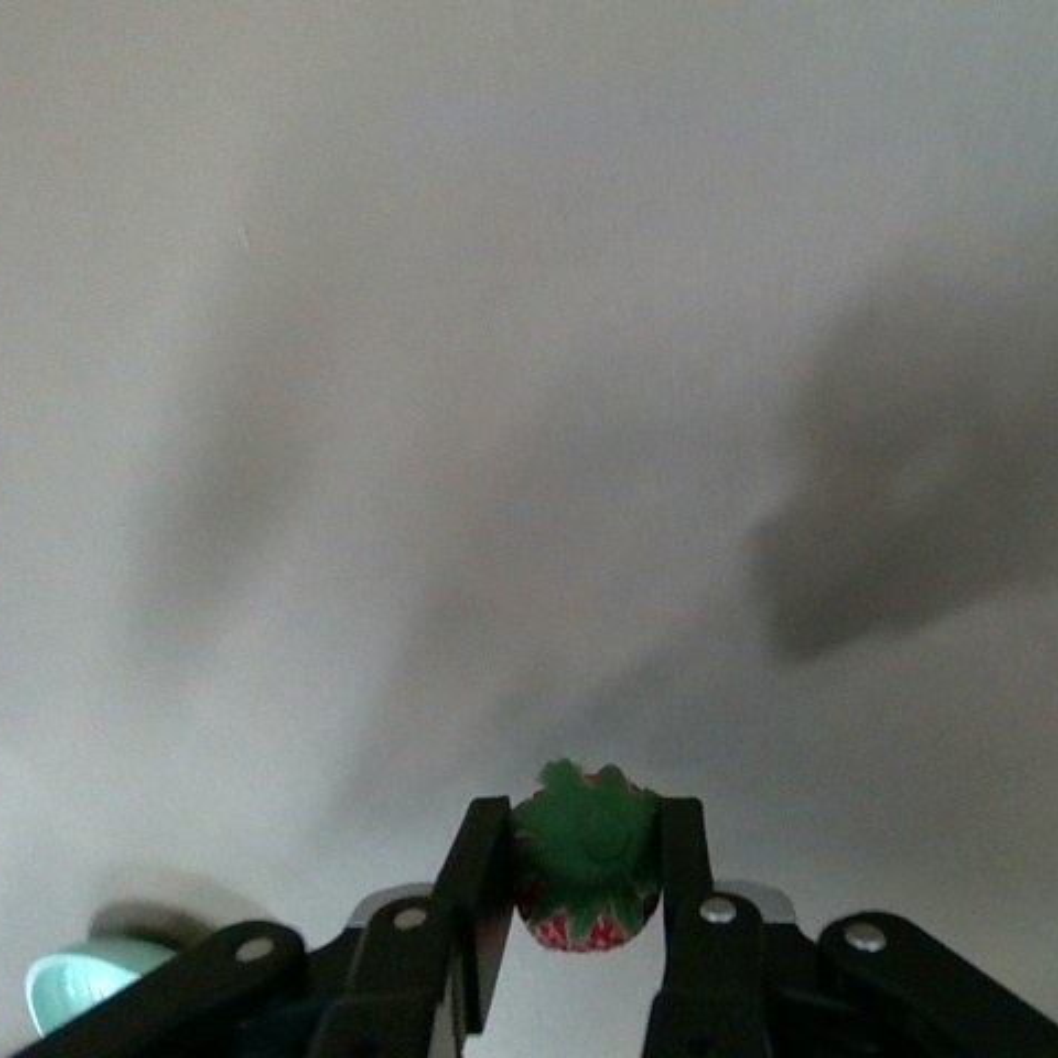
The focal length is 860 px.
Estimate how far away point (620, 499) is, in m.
0.210
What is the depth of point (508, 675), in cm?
24.9
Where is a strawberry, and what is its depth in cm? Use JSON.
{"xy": [585, 832], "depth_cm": 14.6}
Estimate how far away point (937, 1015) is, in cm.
9.4
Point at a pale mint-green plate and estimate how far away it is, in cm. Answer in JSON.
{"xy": [67, 981], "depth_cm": 40.6}
